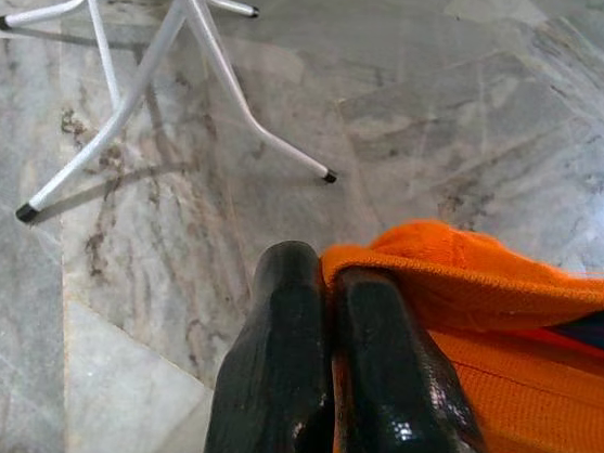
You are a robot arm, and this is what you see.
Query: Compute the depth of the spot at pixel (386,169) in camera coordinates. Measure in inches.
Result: 40
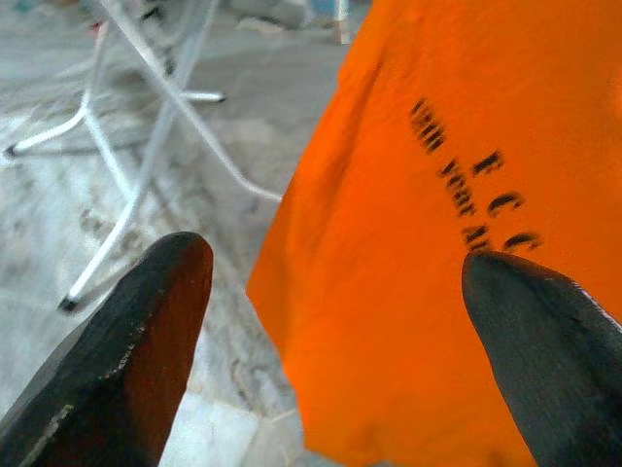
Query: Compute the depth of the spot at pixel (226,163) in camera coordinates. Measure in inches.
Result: 31
